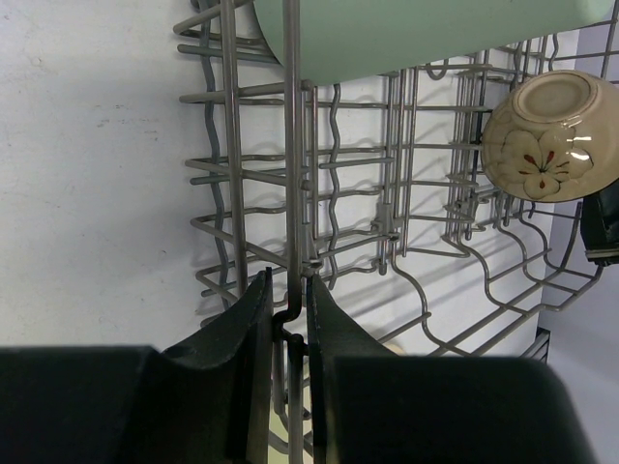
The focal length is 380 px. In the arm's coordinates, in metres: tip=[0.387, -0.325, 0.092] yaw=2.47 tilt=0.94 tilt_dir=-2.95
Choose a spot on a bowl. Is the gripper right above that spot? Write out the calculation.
Bowl: pixel (551, 137)
Spot straight below the gripper: (205, 243)
Gap right in the image ≈ 0.240 m
Gap up in the image ≈ 0.062 m
Image right, in the arm's axes = (cos(yaw), sin(yaw)) = (cos(2.47), sin(2.47)) = (-0.783, 0.622)
Image up, in the arm's axes = (-sin(yaw), cos(yaw)) = (-0.622, -0.783)
Move = gap right · image right + gap up · image up = 0.240 · (-0.783, 0.622) + 0.062 · (-0.622, -0.783) = (-0.226, 0.101) m
Goal = tip + move = (0.387, -0.325) + (-0.226, 0.101) = (0.161, -0.224) m
Length of the move = √((-0.226)² + 0.101²) = 0.248 m
Lined up (within 0.02 m)? 0.248 ≥ 0.02, so no
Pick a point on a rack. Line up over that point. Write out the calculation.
Rack: pixel (476, 210)
Spot straight below the gripper: (205, 243)
Gap right in the image ≈ 0.283 m
Gap up in the image ≈ -0.006 m (as if seen from straight overhead; perspective puts the point's pixel above the landing spot)
Image right, in the arm's axes = (cos(yaw), sin(yaw)) = (cos(2.47), sin(2.47)) = (-0.783, 0.622)
Image up, in the arm's axes = (-sin(yaw), cos(yaw)) = (-0.622, -0.783)
Move = gap right · image right + gap up · image up = 0.283 · (-0.783, 0.622) + (-0.006) · (-0.622, -0.783) = (-0.218, 0.181) m
Goal = tip + move = (0.387, -0.325) + (-0.218, 0.181) = (0.169, -0.144) m
Length of the move = √((-0.218)² + 0.181²) = 0.283 m
Lined up to begin with (within 0.02 m)? 0.283 ≥ 0.02, so no
